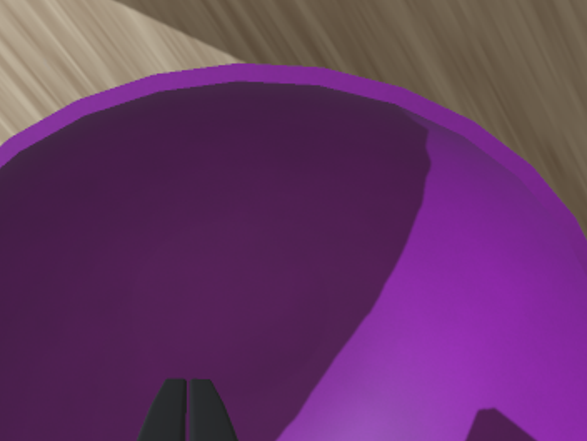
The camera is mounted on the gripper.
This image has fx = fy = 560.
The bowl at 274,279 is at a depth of 19.2 cm.
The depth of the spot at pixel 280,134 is 15.6 cm.
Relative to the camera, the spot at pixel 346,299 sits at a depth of 19.7 cm.
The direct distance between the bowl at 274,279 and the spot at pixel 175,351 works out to 4.4 cm.
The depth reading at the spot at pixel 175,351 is 19.6 cm.
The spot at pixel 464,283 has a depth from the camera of 17.2 cm.
